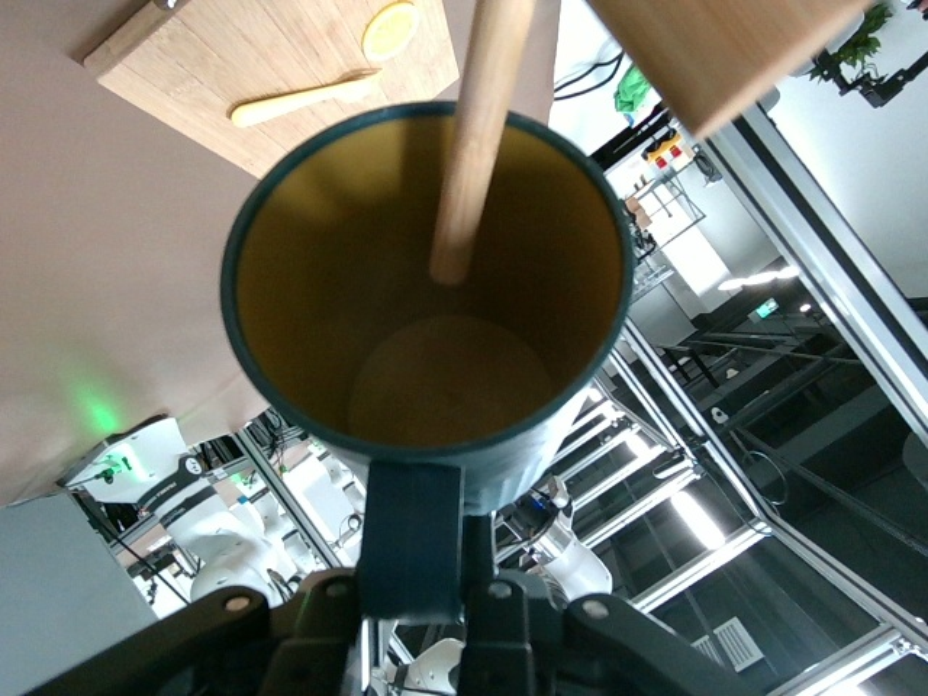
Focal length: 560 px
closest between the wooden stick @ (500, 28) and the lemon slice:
The wooden stick.
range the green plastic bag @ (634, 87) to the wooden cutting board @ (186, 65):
103.8 cm.
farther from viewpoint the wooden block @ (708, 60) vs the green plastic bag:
The green plastic bag.
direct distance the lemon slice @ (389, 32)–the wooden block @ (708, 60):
49.6 cm.
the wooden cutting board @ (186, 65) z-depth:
38.0 cm.
